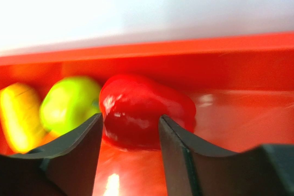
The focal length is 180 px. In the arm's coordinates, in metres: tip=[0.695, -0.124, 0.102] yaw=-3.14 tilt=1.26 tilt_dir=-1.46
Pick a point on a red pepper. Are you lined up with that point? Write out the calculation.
Red pepper: at (144, 108)
Spot straight below the gripper: (129, 117)
Gap right in the image ≈ 0.014 m
Gap up in the image ≈ 0.006 m
Image right, in the arm's axes = (cos(yaw), sin(yaw)) = (cos(-3.14), sin(-3.14)) = (-1.000, -0.002)
Image up, in the arm's axes = (-sin(yaw), cos(yaw)) = (0.002, -1.000)
Move = gap right × image right + gap up × image up = 0.014 × (-1.000, -0.002) + 0.006 × (0.002, -1.000) = (-0.014, -0.006) m
New position = tip + move = (0.695, -0.124) + (-0.014, -0.006) = (0.681, -0.130) m
Length of the move = √((-0.014)² + (-0.006)²) = 0.015 m
Lined up (within 0.02 m)? 0.015 < 0.02, so yes
